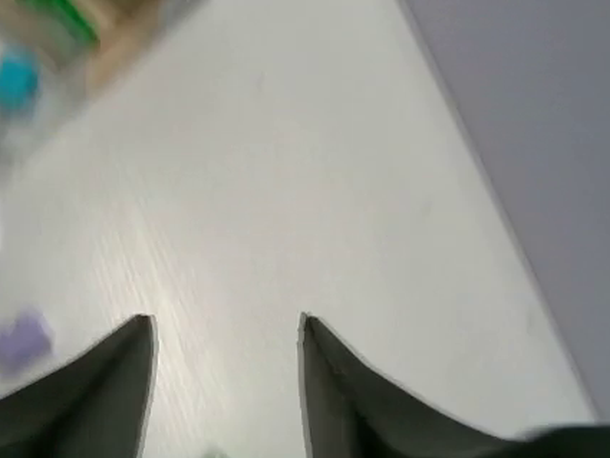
Which one is closer to the lens, the spot at (227, 263) or the spot at (386, 174), in this image? Reply in plain English.
Answer:
the spot at (227, 263)
Now determine: the spot at (25, 280) or the spot at (317, 52), which is farther from the camera? Reply in plain English.
Answer:
It's the spot at (317, 52).
What's the z-distance of the spot at (359, 181) from the camera? Measure in mm. Reply in plain English.
Answer:
Maybe 468 mm.
